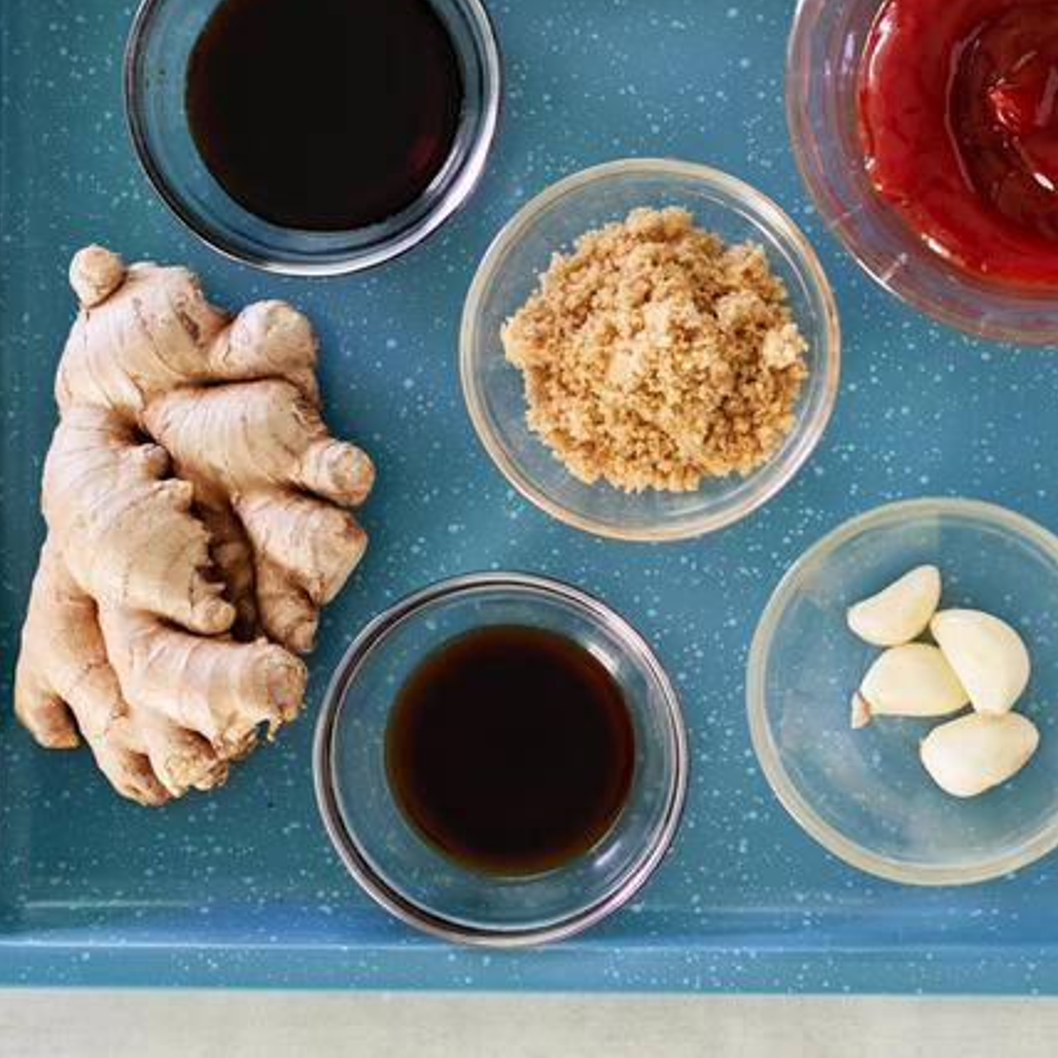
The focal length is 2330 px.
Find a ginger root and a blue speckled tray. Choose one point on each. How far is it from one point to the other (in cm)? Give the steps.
Ginger root: pixel (179, 529), depth ≈ 53.5 cm
Blue speckled tray: pixel (687, 58), depth ≈ 55.7 cm
Gap across the image ≈ 16.0 cm
Depth gap = 55.7 - 53.5 = 2.2 cm
Straight-line distance = sqrt(gap across the image^2 + depth gap^2) = sqrt(16.0^2 + 2.2^2) = 16.2 cm
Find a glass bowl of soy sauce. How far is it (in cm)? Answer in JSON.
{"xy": [313, 87], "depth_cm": 55.1}
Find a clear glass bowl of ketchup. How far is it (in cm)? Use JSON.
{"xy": [1044, 83], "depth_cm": 50.6}
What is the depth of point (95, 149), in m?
0.563
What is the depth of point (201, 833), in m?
0.561
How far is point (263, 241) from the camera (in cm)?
55.3
